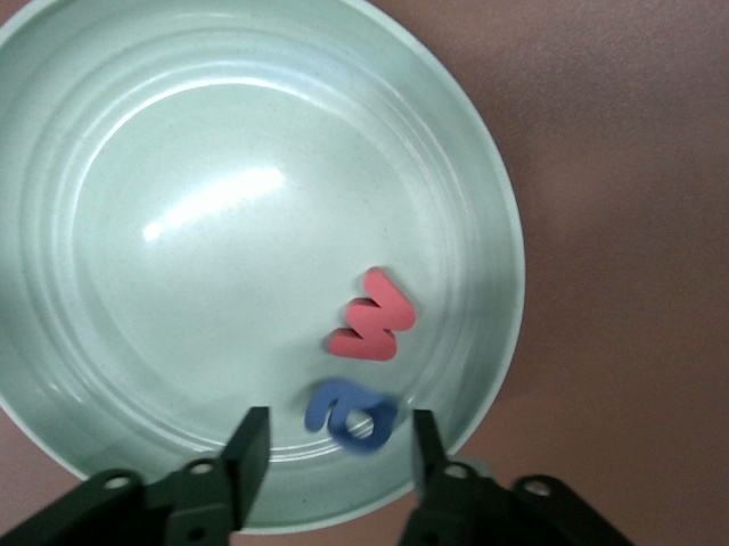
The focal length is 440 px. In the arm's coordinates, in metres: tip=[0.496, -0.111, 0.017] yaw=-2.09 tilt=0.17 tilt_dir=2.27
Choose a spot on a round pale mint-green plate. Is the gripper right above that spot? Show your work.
Round pale mint-green plate: at (213, 159)
Where the gripper would land: (343, 426)
Error right in the image ≈ -0.043 m
Error up in the image ≈ 0.104 m
Image right, in the arm's axes = (cos(yaw), sin(yaw)) = (cos(-2.09), sin(-2.09)) = (-0.496, -0.868)
Image up, in the arm's axes = (-sin(yaw), cos(yaw)) = (0.868, -0.496)
Move = error right × image right + error up × image up = -0.043 × (-0.496, -0.868) + 0.104 × (0.868, -0.496) = (0.112, -0.014) m
Goal = tip + move = (0.496, -0.111) + (0.112, -0.014) = (0.608, -0.125) m
Distance to move = √(0.112² + (-0.014)²) = 0.113 m
Lined up (within 0.02 m)? 0.113 ≥ 0.02, so no
